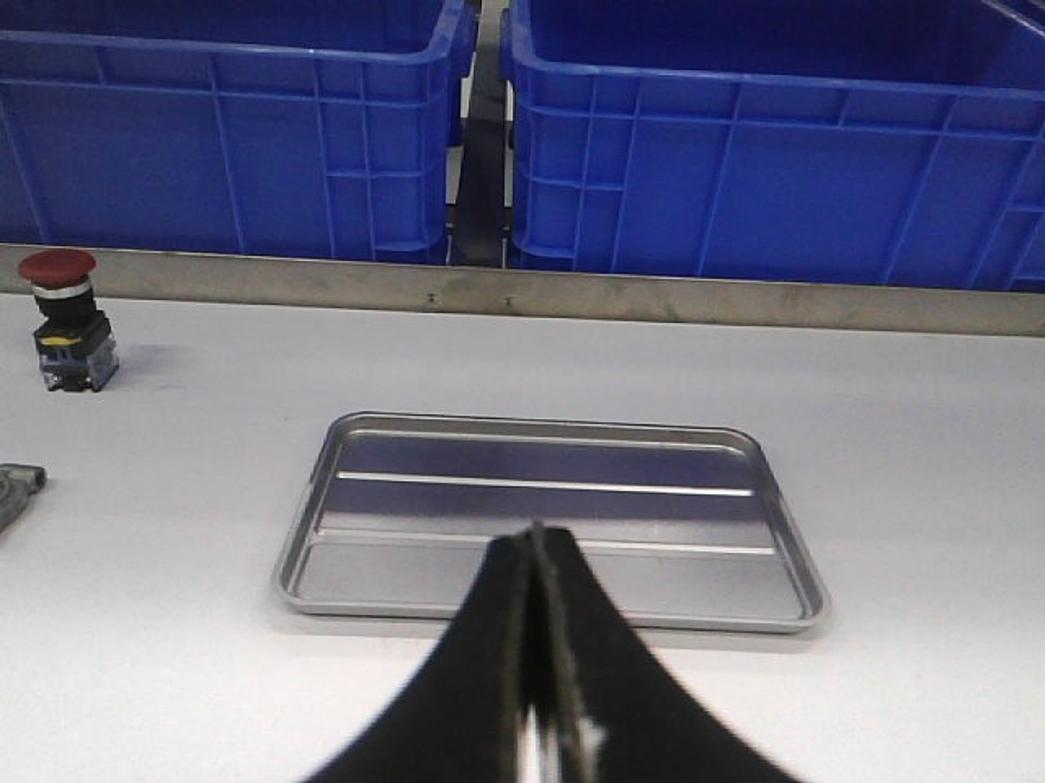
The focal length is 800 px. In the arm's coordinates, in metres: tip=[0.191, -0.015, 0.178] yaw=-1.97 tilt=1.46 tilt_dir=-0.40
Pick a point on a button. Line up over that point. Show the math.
Button: pixel (64, 318)
Going straight down, the gripper lands: below the image
Error right in the image ≈ -0.255 m
Error up in the image ≈ 0.329 m
Image right, in the arm's axes = (cos(yaw), sin(yaw)) = (cos(-1.97), sin(-1.97)) = (-0.389, -0.921)
Image up, in the arm's axes = (-sin(yaw), cos(yaw)) = (0.921, -0.389)
Move = error right × image right + error up × image up = -0.255 × (-0.389, -0.921) + 0.329 × (0.921, -0.389) = (0.402, 0.107) m
Target = tip + move = (0.191, -0.015) + (0.402, 0.107) = (0.593, 0.092) m
Distance to move = √(0.402² + 0.107²) = 0.416 m
Lined up to begin with (within 0.02 m)? 0.416 ≥ 0.02, so no
